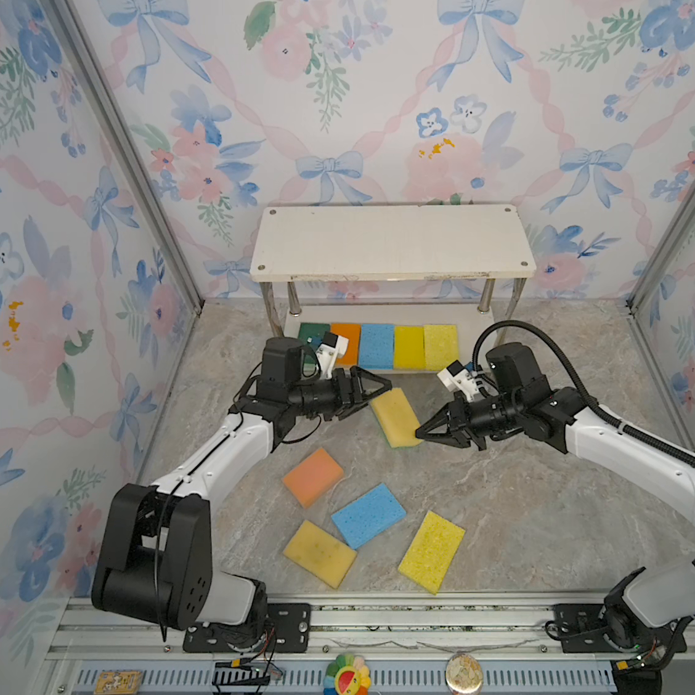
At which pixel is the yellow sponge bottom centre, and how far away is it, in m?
(429, 559), 0.814 m
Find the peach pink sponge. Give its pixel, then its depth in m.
(312, 479), 0.909 m
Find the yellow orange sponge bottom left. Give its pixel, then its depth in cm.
(323, 556), 81.3 cm
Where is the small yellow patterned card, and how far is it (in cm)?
(106, 680), 70.1 cm
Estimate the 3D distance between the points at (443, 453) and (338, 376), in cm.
34.0
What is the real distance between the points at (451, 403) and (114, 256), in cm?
72.3
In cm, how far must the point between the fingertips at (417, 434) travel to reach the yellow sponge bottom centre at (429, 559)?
23.5
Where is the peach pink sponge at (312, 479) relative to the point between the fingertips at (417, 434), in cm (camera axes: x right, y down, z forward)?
-20.0, 11.3, 13.9
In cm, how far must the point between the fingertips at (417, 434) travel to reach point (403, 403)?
6.3
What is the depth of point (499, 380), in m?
0.68
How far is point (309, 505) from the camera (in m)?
0.88
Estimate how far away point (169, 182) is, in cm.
99.9
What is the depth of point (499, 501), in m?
0.90
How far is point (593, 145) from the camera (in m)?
0.95
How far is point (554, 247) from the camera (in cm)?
113.4
